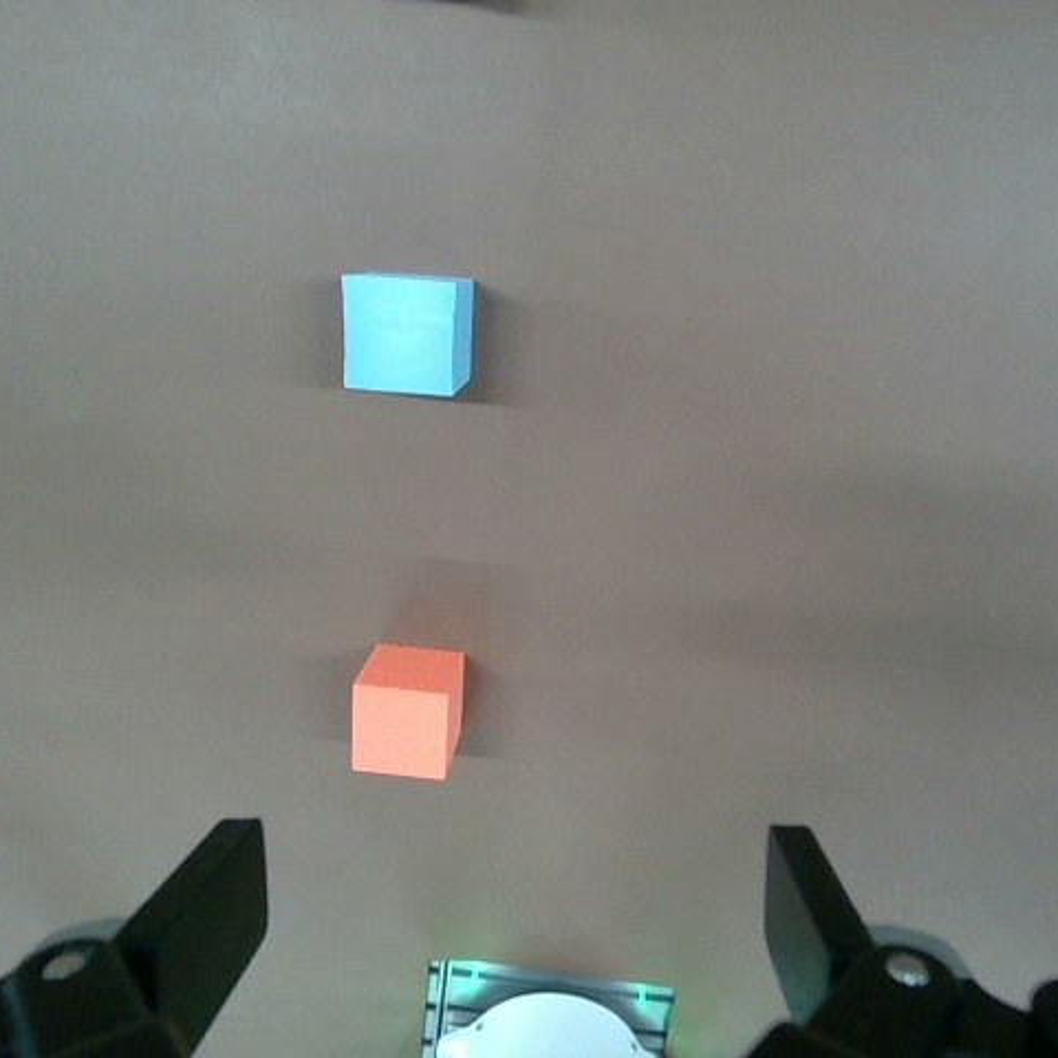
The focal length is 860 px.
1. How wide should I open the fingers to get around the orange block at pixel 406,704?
About 6.7 centimetres across.
